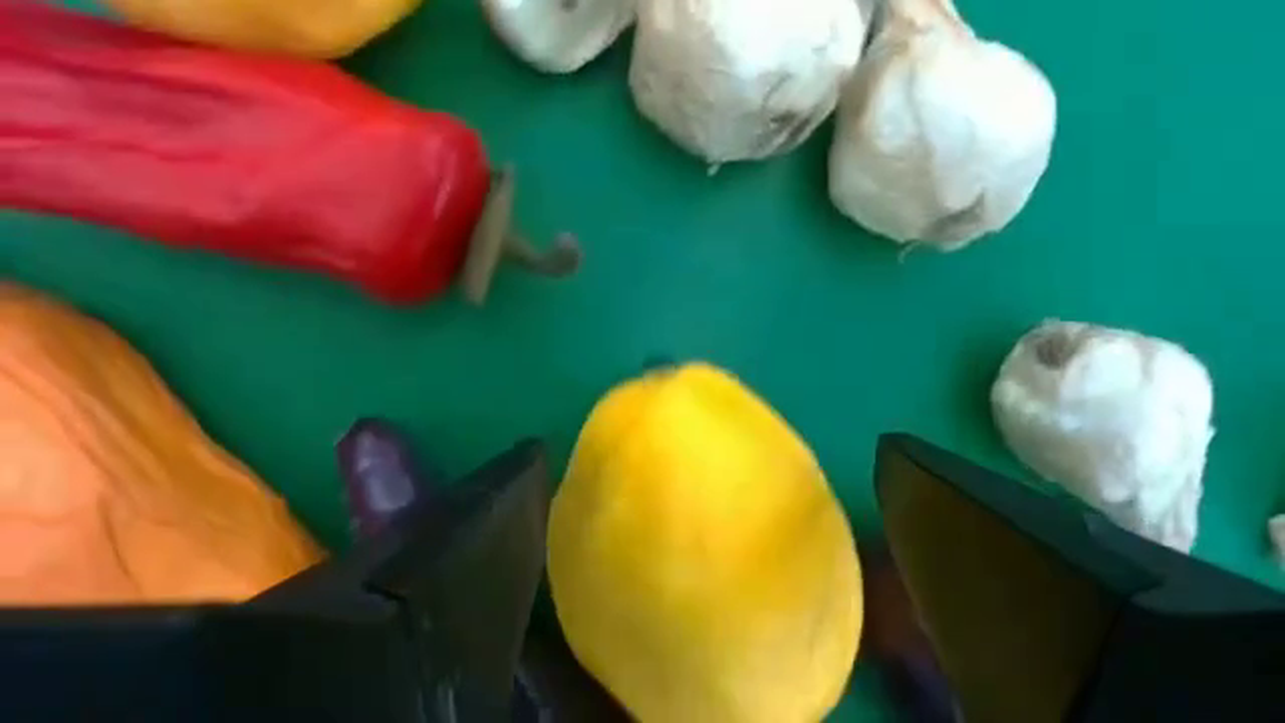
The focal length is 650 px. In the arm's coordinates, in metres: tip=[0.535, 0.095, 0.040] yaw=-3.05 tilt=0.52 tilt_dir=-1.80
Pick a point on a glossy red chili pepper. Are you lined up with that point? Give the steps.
Glossy red chili pepper: pixel (239, 163)
Going straight down, the gripper lands at: (704, 474)
Offset right in the picture ≈ -0.077 m
Offset up in the picture ≈ 0.049 m
Picture right, in the arm's axes = (cos(yaw), sin(yaw)) = (cos(-3.05), sin(-3.05)) = (-0.996, -0.091)
Picture up, in the arm's axes = (-sin(yaw), cos(yaw)) = (0.091, -0.996)
Move = offset right × picture right + offset up × picture up = -0.077 × (-0.996, -0.091) + 0.049 × (0.091, -0.996) = (0.081, -0.042) m
New position = tip + move = (0.535, 0.095) + (0.081, -0.042) = (0.616, 0.053) m
Distance to move = √(0.081² + (-0.042)²) = 0.091 m
Lined up (within 0.02 m)? 0.091 ≥ 0.02, so no
